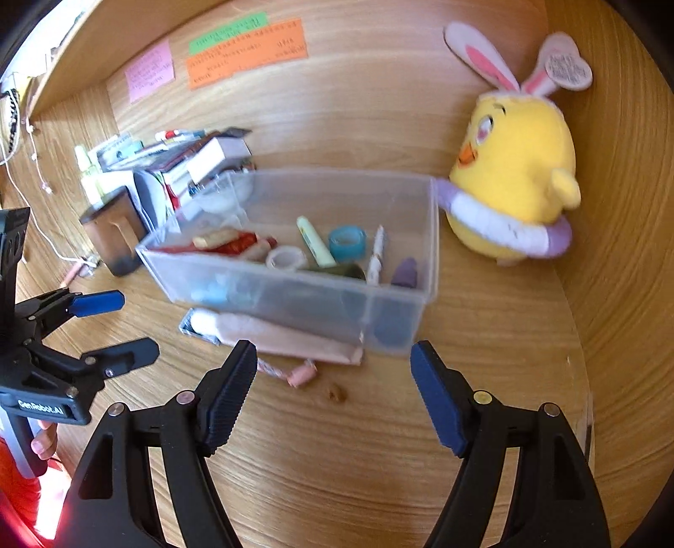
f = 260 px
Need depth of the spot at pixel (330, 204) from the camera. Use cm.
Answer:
29.0 centimeters
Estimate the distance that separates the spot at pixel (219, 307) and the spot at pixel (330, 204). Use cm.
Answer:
16.5 centimeters
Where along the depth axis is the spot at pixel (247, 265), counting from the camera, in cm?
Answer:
16.3 centimeters
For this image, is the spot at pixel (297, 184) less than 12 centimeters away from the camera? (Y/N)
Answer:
N
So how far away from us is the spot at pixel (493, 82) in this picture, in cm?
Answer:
18.9 centimeters
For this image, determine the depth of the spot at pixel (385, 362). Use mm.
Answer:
183 millimeters
